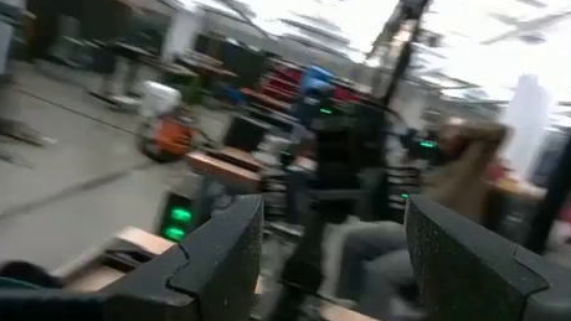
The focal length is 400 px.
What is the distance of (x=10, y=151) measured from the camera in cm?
347.2

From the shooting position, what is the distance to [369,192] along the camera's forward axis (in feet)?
1.39

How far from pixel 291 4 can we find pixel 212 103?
1.73m

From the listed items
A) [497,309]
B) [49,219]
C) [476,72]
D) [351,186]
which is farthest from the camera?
[476,72]

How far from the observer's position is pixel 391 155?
45.6 cm

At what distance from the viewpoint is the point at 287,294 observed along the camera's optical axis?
2.496 feet

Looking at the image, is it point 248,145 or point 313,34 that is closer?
point 248,145

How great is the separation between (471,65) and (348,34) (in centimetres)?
166.0

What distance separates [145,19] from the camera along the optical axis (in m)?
5.59

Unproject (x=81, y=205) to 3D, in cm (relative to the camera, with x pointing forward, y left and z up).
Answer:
(299.8, 148.6, -32.3)

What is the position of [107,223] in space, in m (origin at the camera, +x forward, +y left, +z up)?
(2.865, 1.238, -0.438)

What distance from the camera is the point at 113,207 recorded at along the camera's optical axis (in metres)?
3.12

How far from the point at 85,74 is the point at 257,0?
2644mm

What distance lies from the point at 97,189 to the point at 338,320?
2976mm

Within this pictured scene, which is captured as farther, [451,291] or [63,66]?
[63,66]

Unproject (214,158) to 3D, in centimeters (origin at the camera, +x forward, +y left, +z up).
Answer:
(204.1, 35.7, 1.4)

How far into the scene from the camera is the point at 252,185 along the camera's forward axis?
1.89 metres

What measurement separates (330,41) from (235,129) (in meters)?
3.49

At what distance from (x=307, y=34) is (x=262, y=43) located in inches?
24.97

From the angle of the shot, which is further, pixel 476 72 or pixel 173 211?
pixel 476 72

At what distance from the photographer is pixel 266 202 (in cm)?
47.6

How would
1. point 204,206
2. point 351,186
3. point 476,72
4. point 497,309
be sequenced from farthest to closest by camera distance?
point 476,72, point 204,206, point 351,186, point 497,309

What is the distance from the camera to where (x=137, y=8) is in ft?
18.24
